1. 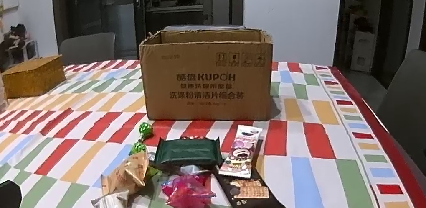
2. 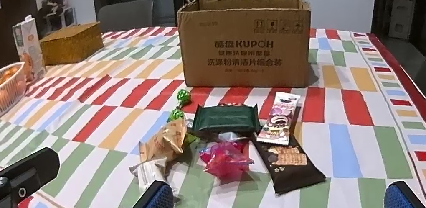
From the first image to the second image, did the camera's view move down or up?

Down.

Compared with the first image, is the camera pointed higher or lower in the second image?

Lower.

